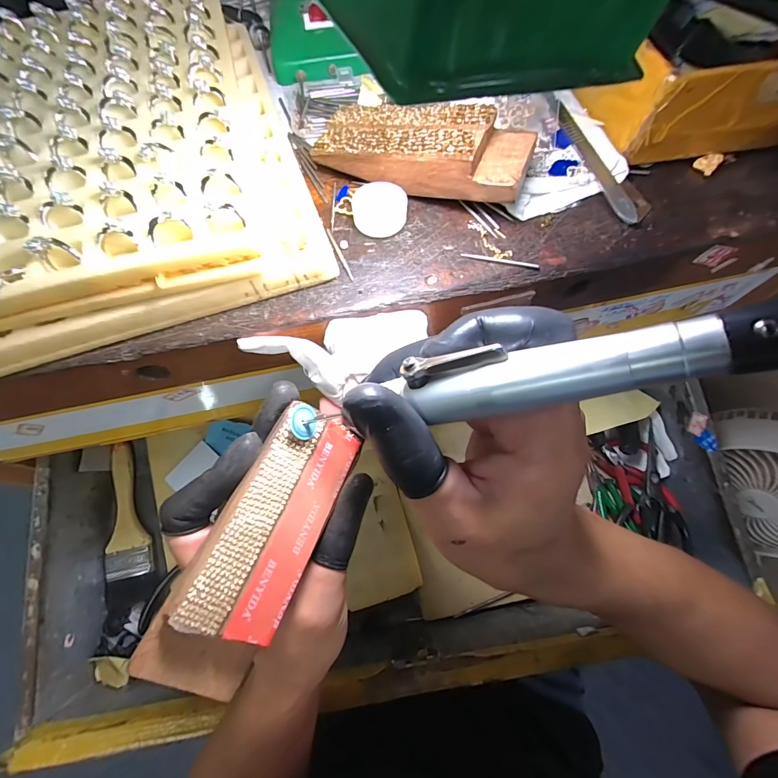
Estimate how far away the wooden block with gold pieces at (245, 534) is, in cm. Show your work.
Edge pixels: (321, 411), (175, 689)
Physical span ≈ 15.2 cm
Apparent span = sqrt((321 - 175)^2 + (689 - 411)^2) = 314 px
Focal length ≈ 350 px
Distance from the camera = focal length * physical span / apparent span = 350 * 15.2 / 314 = 16.9 cm
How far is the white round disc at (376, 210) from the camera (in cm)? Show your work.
Edge pixels: (379, 181), (379, 238)
Physical span ≈ 3.5 cm
Apparent span = 238 - 181 = 57 px
Distance from the camera = focal length * physical span / apparent span = 350 * 3.5 / 57 = 21.5 cm
